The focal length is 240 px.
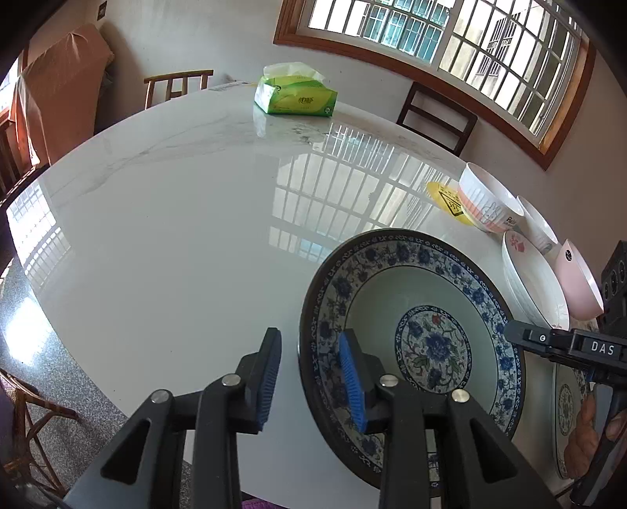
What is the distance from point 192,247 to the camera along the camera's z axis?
161 millimetres

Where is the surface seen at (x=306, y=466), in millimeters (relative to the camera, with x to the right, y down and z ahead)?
(-2, 102, 94)

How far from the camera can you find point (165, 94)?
95.4 cm

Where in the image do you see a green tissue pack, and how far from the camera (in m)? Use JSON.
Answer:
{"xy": [294, 96], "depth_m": 0.336}

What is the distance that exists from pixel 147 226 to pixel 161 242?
0.088 feet

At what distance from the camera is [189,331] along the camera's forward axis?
0.126 m

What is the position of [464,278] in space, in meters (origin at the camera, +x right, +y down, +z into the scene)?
(0.142, 0.007, 0.186)

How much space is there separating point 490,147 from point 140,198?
51.98 inches

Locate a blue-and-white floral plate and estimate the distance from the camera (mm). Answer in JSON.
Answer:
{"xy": [412, 329], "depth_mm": 155}

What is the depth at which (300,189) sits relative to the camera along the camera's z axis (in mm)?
229

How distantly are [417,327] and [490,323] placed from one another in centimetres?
8.6

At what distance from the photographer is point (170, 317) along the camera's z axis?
0.128 meters

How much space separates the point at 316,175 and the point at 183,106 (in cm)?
35.3

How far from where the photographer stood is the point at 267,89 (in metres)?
0.337

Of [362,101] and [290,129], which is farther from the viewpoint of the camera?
[362,101]

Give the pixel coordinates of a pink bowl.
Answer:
(580,282)

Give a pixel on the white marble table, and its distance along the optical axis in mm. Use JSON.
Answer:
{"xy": [176, 235], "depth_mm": 164}

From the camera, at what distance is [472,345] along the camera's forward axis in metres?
0.156

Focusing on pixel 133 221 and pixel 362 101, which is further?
pixel 362 101

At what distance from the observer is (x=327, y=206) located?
8.68 inches

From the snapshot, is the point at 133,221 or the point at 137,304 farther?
the point at 133,221
